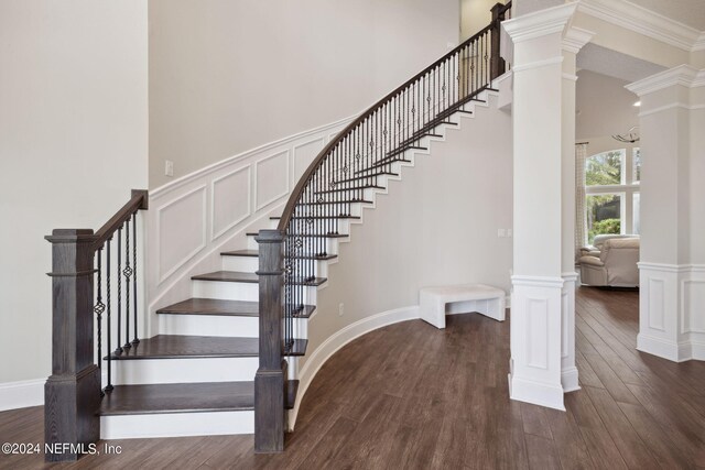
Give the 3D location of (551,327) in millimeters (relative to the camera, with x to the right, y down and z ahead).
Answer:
(1365, 635, 2244)

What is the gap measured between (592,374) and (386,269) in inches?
84.8

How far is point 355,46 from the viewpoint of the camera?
16.0ft

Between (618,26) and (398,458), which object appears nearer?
(398,458)

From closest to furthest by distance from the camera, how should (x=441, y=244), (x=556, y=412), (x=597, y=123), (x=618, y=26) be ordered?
(x=556, y=412), (x=618, y=26), (x=441, y=244), (x=597, y=123)

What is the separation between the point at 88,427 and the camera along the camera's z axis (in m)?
1.80

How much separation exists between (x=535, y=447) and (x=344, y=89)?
4601 mm

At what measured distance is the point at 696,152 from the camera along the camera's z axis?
3062 millimetres

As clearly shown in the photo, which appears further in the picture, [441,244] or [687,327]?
[441,244]

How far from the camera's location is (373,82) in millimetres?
5160

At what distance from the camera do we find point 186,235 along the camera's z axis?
2.87 metres

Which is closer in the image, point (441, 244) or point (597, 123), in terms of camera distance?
point (441, 244)

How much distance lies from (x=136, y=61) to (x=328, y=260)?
2140 millimetres

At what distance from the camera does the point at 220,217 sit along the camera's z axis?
328cm

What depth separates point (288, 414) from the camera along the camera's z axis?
1976 mm

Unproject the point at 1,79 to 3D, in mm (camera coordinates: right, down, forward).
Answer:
(-2366, -1047, 2205)

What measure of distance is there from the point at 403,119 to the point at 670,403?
4.42 meters

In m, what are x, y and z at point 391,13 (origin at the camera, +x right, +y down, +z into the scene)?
(0.63, -3.56, 5.26)

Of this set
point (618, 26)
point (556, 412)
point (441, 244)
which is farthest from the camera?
point (441, 244)

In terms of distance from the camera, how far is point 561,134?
2.28 m

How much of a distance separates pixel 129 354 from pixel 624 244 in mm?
7762

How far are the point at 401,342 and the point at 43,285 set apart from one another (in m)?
3.02

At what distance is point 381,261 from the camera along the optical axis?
154 inches
